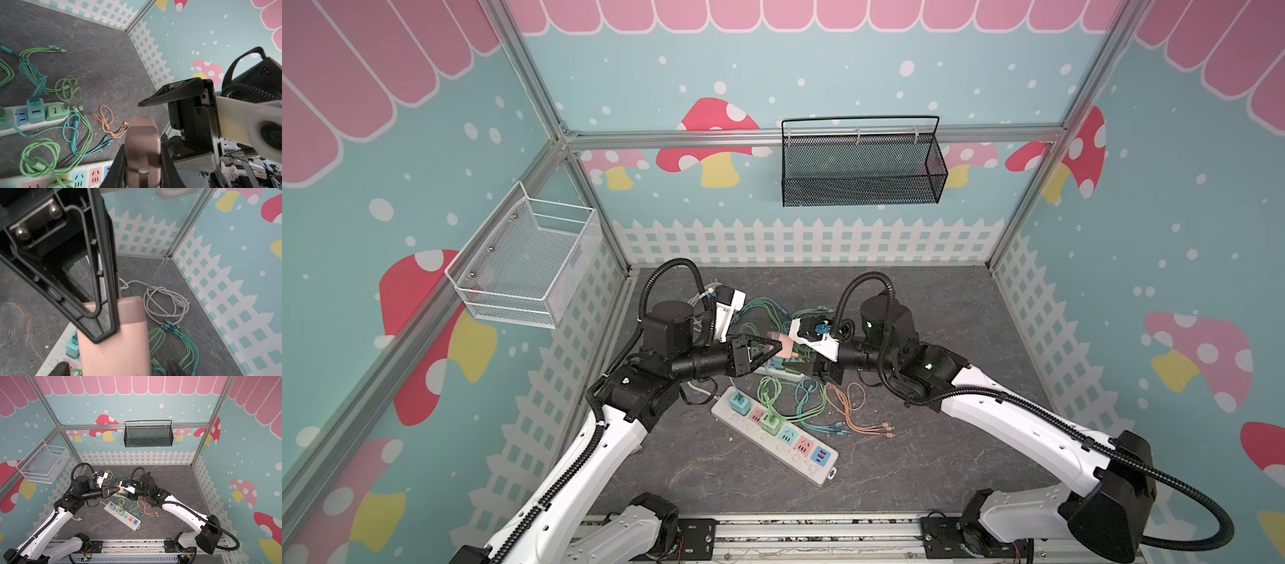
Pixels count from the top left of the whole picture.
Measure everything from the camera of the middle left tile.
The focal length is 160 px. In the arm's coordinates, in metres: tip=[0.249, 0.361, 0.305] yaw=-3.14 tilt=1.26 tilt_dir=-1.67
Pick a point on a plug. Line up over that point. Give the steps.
Plug: pixel (116, 355)
Spot straight below the gripper: (116, 372)
Offset right in the picture ≈ -0.005 m
Offset up in the picture ≈ 0.004 m
Picture right, in the arm's axes = (cos(yaw), sin(yaw)) = (cos(-3.14), sin(-3.14)) = (-1.000, -0.002)
Picture up, in the arm's axes = (-sin(yaw), cos(yaw)) = (0.002, -1.000)
Move = offset right * picture right + offset up * picture up = -0.005 * (-1.000, -0.002) + 0.004 * (0.002, -1.000) = (0.005, -0.004) m
New position = tip + move = (0.249, 0.361) + (0.005, -0.004) = (0.254, 0.357) m
Distance to move = sqrt(0.005^2 + (-0.004)^2) = 0.006 m
Lined up before moving (within 0.02 m)? 0.006 < 0.02, so yes
